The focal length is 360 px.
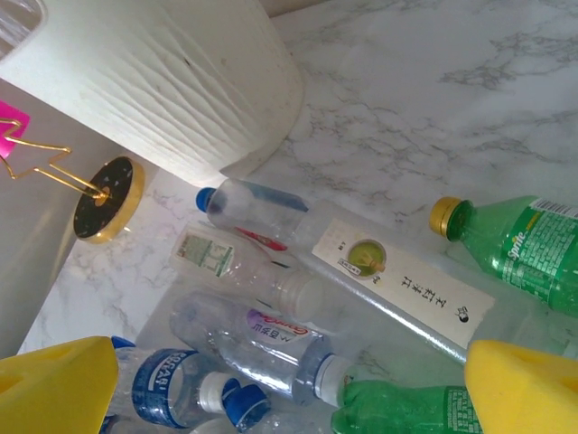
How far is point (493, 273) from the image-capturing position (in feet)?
0.71

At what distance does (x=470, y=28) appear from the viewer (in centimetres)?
35.3

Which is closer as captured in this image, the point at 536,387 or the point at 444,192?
the point at 536,387

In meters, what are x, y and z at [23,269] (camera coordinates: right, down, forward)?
(-0.462, 0.087, 0.613)

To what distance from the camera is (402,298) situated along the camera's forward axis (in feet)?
0.73

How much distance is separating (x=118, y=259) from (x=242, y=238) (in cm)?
28.2

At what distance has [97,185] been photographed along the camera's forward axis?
60.4 centimetres

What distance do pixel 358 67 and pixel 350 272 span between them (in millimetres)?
275

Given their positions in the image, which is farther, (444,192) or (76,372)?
(444,192)

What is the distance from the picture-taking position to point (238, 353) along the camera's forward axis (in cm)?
28.0

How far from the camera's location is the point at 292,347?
258 millimetres

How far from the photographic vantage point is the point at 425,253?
0.23 meters

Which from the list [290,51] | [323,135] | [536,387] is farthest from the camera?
[290,51]

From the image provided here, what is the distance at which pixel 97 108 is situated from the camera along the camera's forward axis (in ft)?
1.05

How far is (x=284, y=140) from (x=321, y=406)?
0.945ft

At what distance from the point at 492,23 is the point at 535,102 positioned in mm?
108

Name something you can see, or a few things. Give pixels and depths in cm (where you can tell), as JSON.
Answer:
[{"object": "bin wall", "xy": [181, 80], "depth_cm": 31.7}, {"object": "green bottle", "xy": [416, 411], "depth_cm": 19.8}, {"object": "clear purple-labelled bottle", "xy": [271, 339]}]

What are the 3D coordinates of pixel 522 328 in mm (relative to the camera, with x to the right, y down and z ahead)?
(124, 58, 187)
